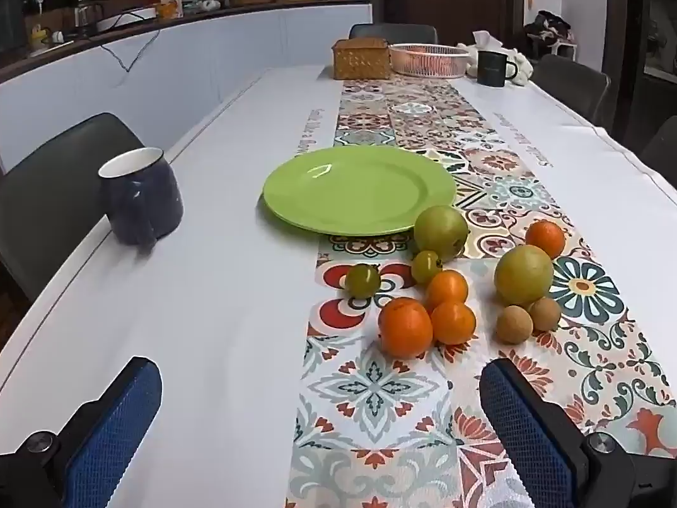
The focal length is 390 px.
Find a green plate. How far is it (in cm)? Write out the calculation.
Position in the image: (354, 190)
Opposite edges: (263, 190), (454, 190)
Apparent size = 454 - 263 = 191 px
Actual size ≈ 21.3 cm
Distance from the camera = focal length × actual size / apparent size = 390 × 21.3 / 191 = 43.5 cm
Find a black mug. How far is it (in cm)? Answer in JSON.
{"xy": [490, 74], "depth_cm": 90.9}
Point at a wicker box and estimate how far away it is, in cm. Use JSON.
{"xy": [357, 57], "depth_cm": 95.0}
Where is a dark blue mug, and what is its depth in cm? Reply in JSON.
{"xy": [140, 196], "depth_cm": 34.7}
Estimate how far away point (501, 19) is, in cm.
201.0
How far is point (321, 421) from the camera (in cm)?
22.3
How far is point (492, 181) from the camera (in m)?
0.461
